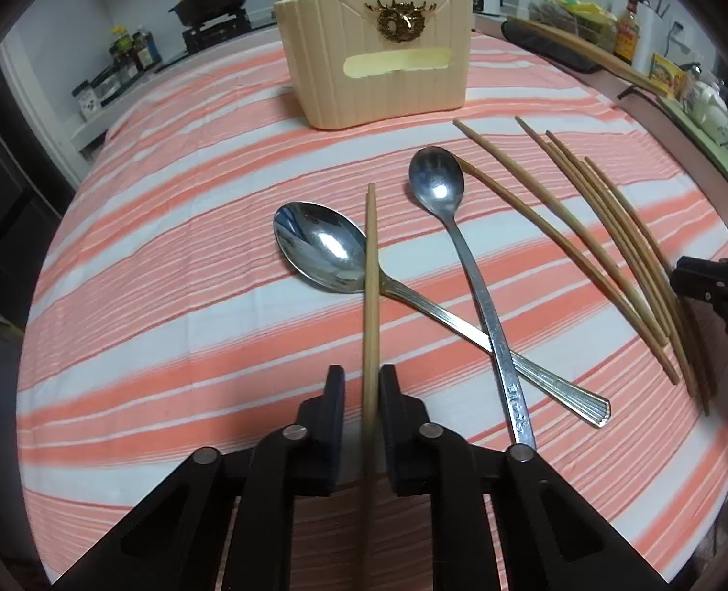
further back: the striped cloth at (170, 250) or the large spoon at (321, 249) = The striped cloth.
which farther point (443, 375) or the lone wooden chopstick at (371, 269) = The lone wooden chopstick at (371, 269).
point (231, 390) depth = 127 millimetres.
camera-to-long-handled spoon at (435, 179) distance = 160 millimetres.
